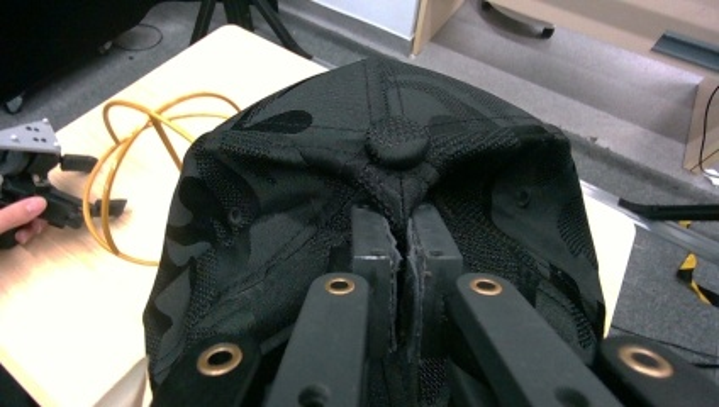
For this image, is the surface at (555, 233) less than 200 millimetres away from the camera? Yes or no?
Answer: yes
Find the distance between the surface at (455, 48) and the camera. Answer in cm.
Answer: 169.2 centimetres.
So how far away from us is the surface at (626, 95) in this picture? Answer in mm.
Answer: About 1574 millimetres from the camera.
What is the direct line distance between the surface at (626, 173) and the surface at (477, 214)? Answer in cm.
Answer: It comes to 154.7 centimetres.
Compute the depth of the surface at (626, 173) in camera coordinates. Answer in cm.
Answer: Its depth is about 134.6 centimetres.
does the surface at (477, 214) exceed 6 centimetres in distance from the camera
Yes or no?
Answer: yes
